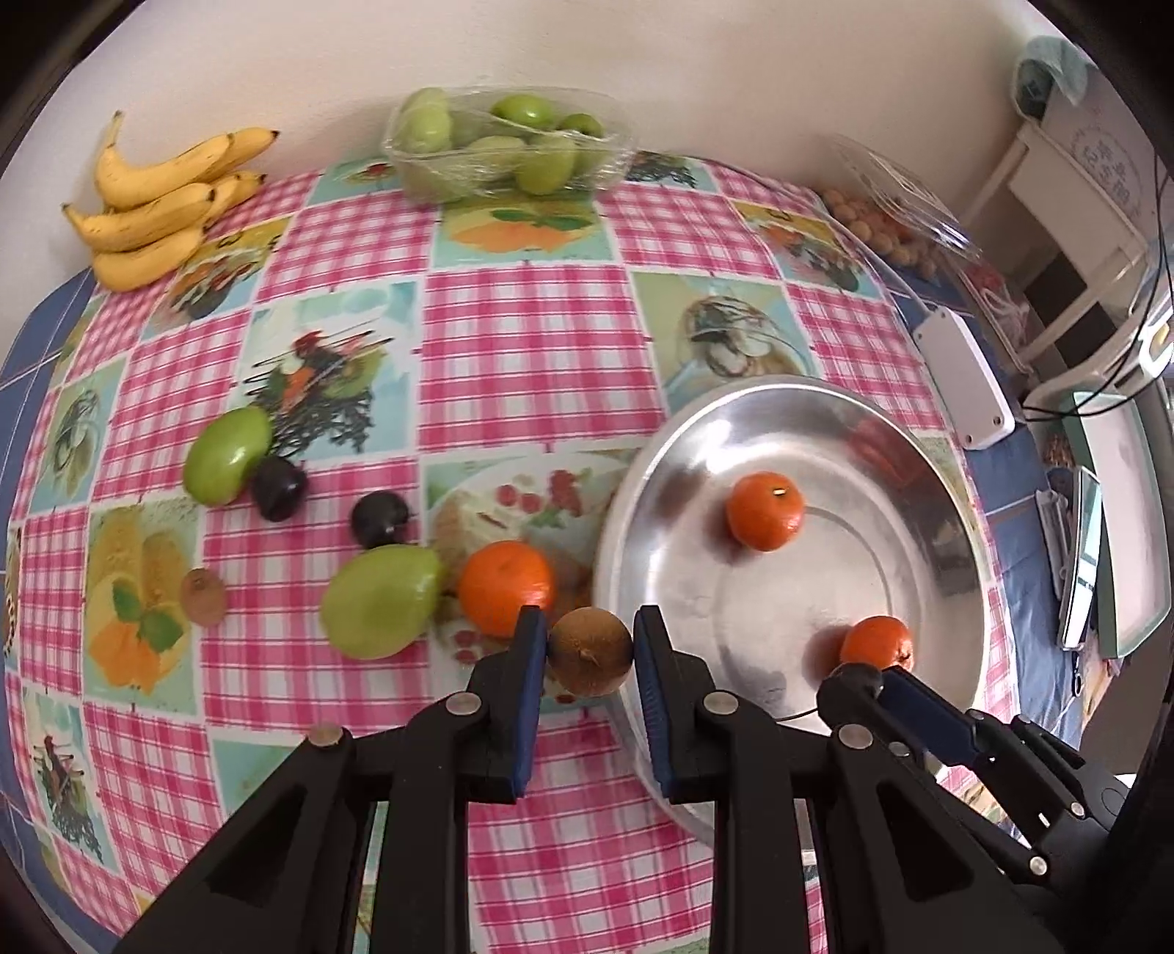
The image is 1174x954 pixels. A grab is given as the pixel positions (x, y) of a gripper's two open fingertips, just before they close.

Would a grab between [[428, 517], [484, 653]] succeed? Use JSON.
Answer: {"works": false, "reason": "slips"}

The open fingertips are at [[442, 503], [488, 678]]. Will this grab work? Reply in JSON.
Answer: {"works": false, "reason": "slips"}

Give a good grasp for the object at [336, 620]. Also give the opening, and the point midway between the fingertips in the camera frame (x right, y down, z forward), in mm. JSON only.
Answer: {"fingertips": [[372, 539], [420, 677]], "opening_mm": 61, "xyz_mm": [-77, 41, 168]}

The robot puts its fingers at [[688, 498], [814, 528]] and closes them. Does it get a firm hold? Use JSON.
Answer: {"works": true}

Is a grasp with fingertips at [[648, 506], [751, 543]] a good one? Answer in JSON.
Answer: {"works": false, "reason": "finger_hits_object"}

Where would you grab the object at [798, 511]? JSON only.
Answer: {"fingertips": [[722, 467], [785, 568]]}

